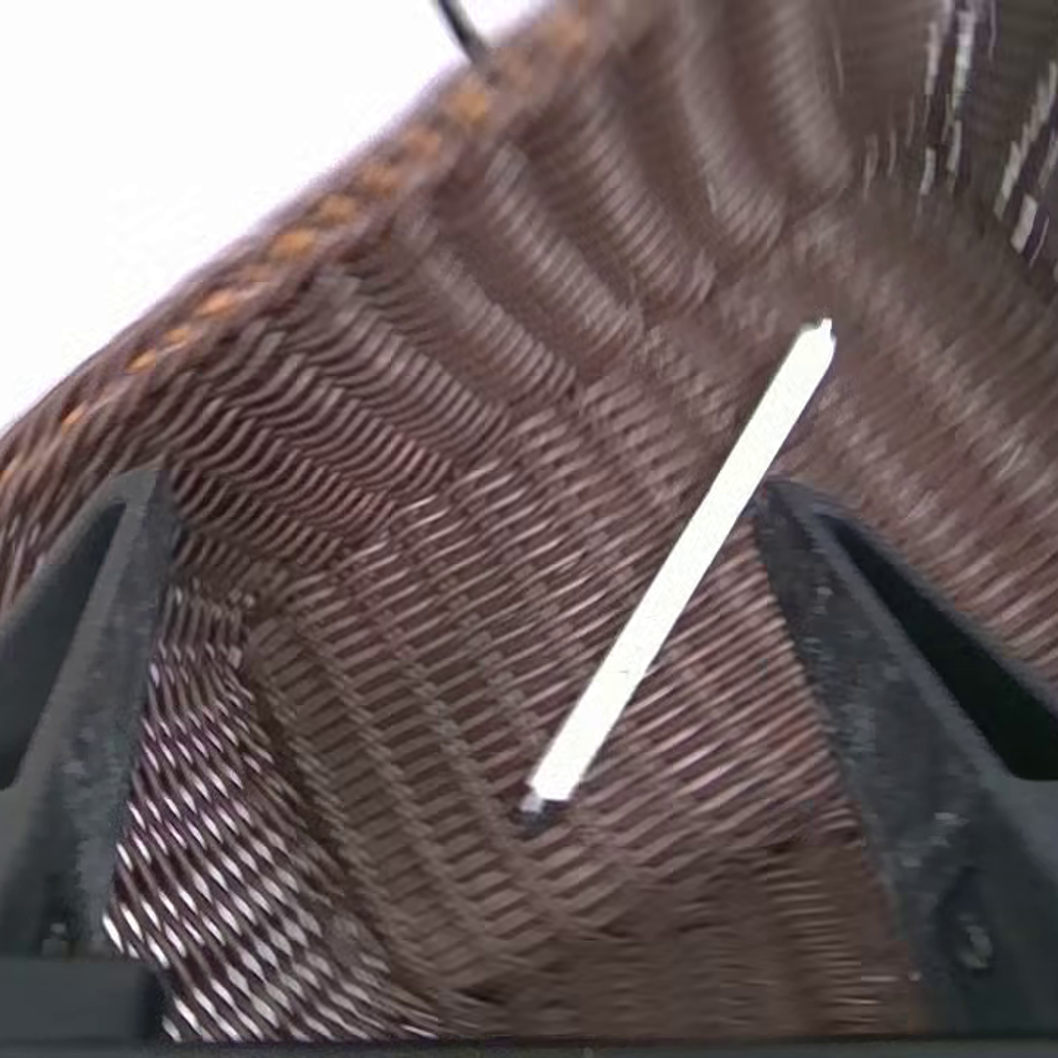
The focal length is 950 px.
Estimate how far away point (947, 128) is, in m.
0.218
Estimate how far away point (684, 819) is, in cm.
23.4
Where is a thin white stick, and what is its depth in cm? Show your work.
Position in the image: (684, 566)
Edges: (529, 820), (830, 328)
Apparent size = sqrt((830 - 529)^2 + (820 - 328)^2) = 577 px
Real size ≈ 14.8 cm
Distance from the camera = focal length * real size / apparent size = 950 * 14.8 / 577 = 24.4 cm
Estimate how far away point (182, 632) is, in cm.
27.2
